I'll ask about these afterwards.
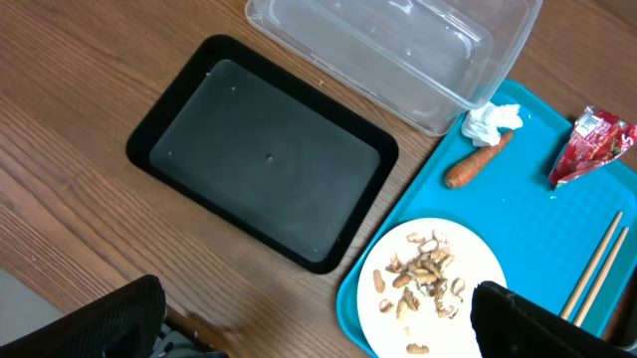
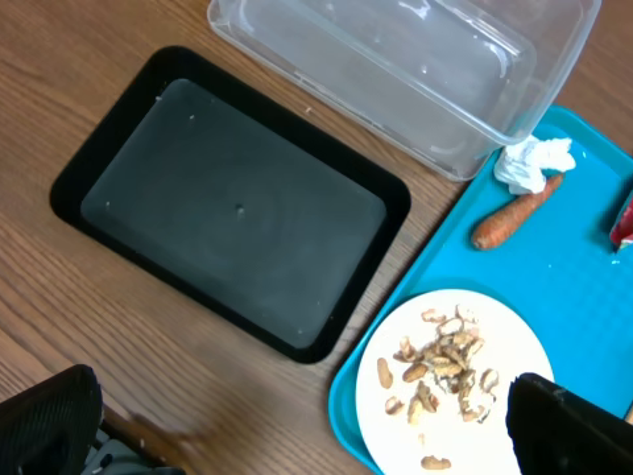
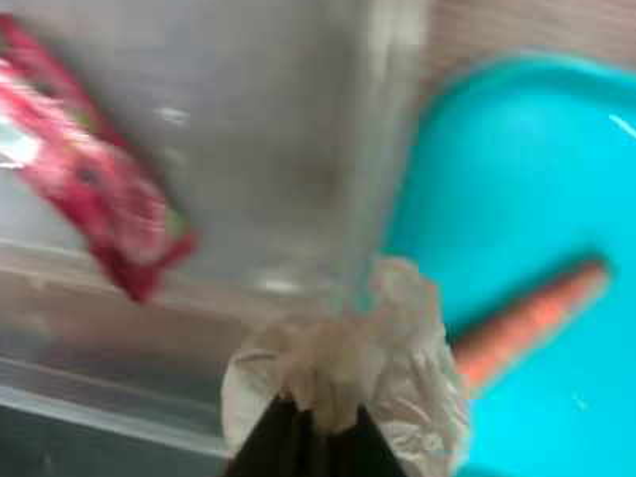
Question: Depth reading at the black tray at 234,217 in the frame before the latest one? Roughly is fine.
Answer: The range from the camera to the black tray at 234,217 in the frame before the latest one is 40 centimeters.

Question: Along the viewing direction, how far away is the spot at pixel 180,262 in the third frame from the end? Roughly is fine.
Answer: The depth of the spot at pixel 180,262 in the third frame from the end is 37 centimeters.

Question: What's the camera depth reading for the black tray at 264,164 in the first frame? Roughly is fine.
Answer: The black tray at 264,164 in the first frame is at a depth of 40 centimeters.

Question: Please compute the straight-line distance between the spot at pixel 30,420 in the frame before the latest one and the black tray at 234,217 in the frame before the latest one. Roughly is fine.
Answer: Straight-line distance, the spot at pixel 30,420 in the frame before the latest one to the black tray at 234,217 in the frame before the latest one: 33 centimeters.

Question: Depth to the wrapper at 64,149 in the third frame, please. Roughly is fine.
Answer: As far as I can tell, the wrapper at 64,149 in the third frame is 23 centimeters from the camera.

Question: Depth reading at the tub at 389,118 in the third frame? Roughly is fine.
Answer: The range from the camera to the tub at 389,118 in the third frame is 23 centimeters.

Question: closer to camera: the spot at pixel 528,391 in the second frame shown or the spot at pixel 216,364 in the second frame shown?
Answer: Looking at the spot at pixel 528,391 in the second frame shown and the spot at pixel 216,364 in the second frame shown, the camera sits closer to the spot at pixel 528,391 in the second frame shown.

